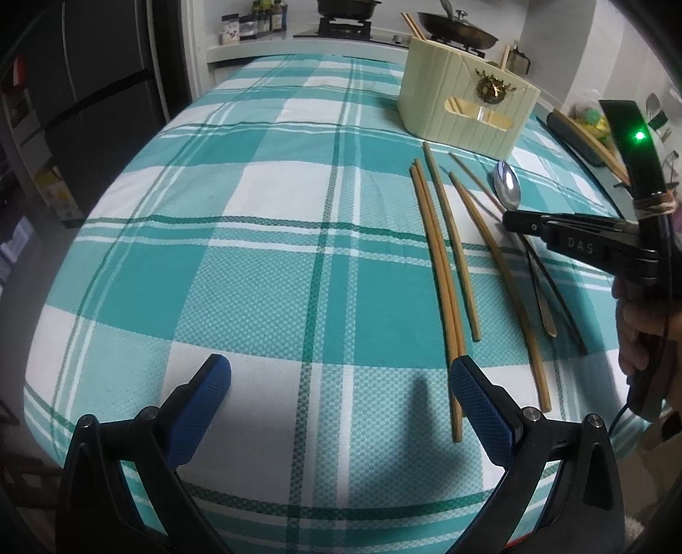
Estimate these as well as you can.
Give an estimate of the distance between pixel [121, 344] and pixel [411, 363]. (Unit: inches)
6.8
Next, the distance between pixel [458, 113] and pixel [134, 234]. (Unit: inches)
13.9
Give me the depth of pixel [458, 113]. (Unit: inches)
9.4
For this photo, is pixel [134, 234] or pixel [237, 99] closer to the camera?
pixel [134, 234]
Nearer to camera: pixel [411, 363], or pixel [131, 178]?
pixel [411, 363]
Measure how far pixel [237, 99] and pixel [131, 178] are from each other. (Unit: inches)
8.5
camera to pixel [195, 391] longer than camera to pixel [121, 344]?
No.
